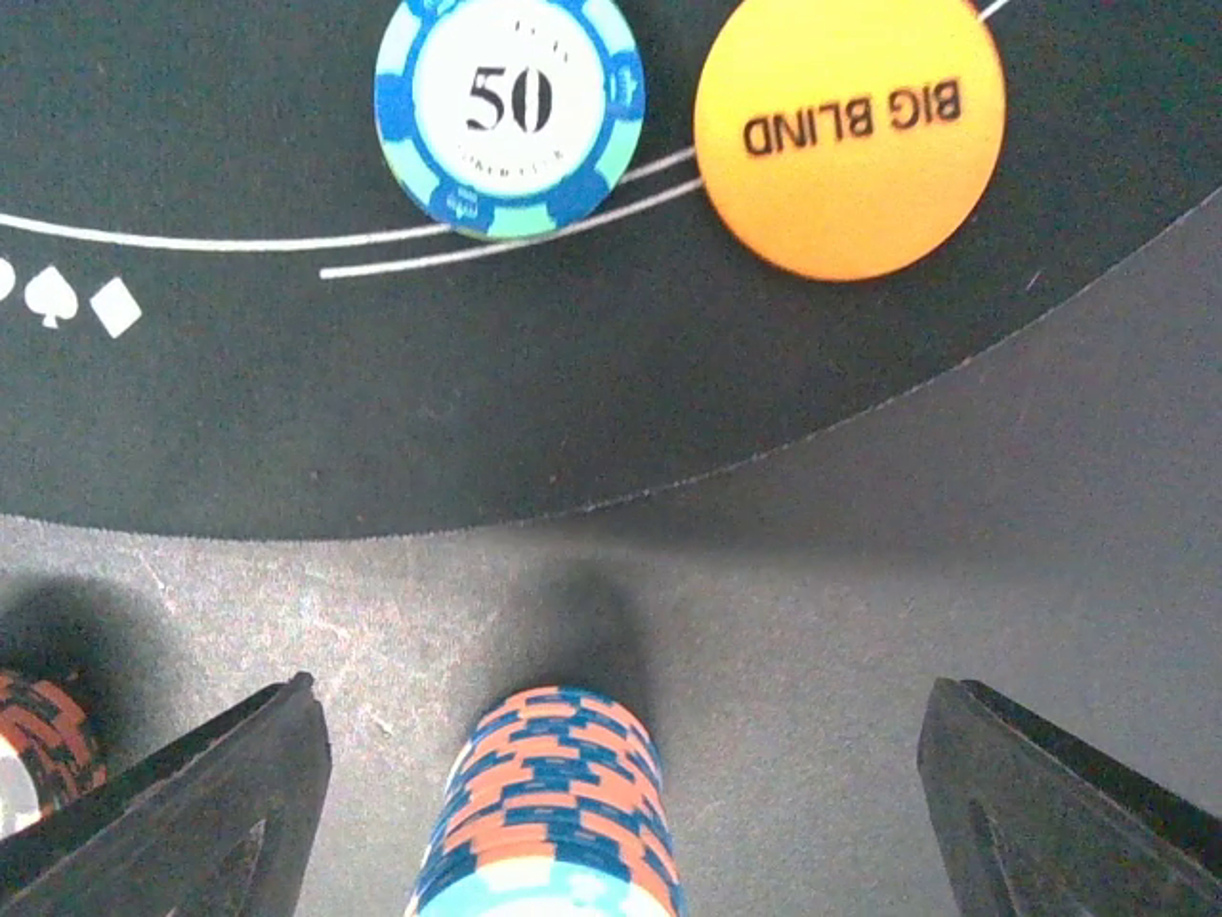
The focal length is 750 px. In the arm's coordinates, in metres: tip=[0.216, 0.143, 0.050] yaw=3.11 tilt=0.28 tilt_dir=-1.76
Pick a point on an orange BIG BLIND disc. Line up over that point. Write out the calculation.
Orange BIG BLIND disc: pixel (850, 128)
Where the gripper would land: (613, 601)
Gap right in the picture ≈ 0.037 m
Gap up in the picture ≈ 0.080 m
Picture right, in the arm's axes = (cos(yaw), sin(yaw)) = (cos(3.11), sin(3.11)) = (-1.000, 0.032)
Picture up, in the arm's axes = (-sin(yaw), cos(yaw)) = (-0.032, -1.000)
Move = gap right × picture right + gap up × picture up = 0.037 × (-1.000, 0.032) + 0.080 × (-0.032, -1.000) = (-0.040, -0.079) m
Target = tip + move = (0.216, 0.143) + (-0.040, -0.079) = (0.176, 0.064) m
Length of the move = √((-0.040)² + (-0.079)²) = 0.089 m
Lined up before moving (within 0.02 m)? 0.089 ≥ 0.02, so no
